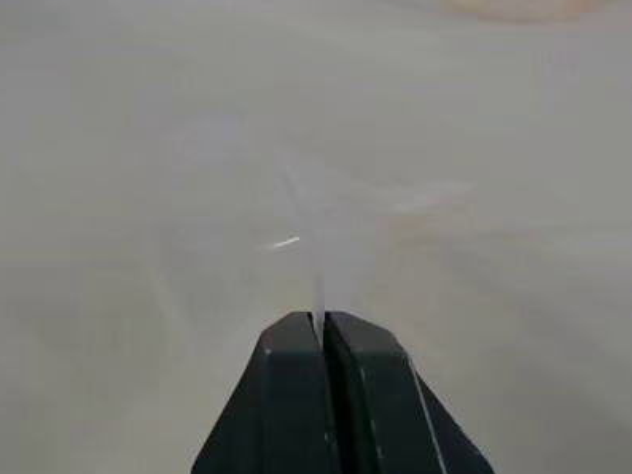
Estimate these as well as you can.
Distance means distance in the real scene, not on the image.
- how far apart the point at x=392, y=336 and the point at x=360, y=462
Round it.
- 2cm.
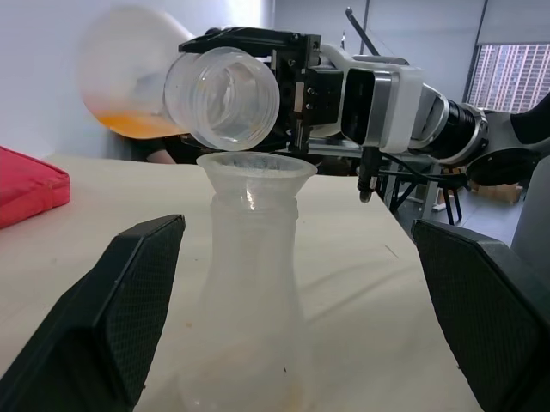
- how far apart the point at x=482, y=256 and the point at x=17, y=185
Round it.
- 55cm.
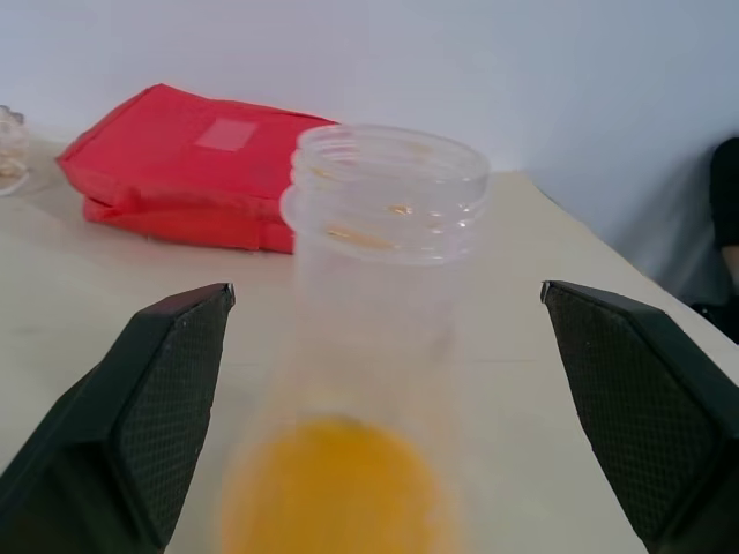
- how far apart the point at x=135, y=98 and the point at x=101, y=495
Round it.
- 53cm.
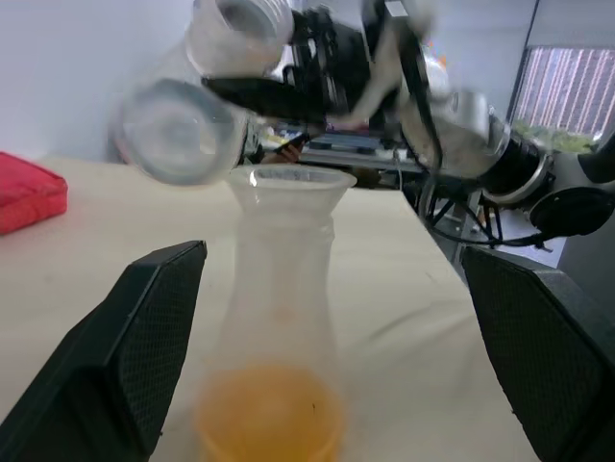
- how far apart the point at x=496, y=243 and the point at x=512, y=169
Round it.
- 12cm.
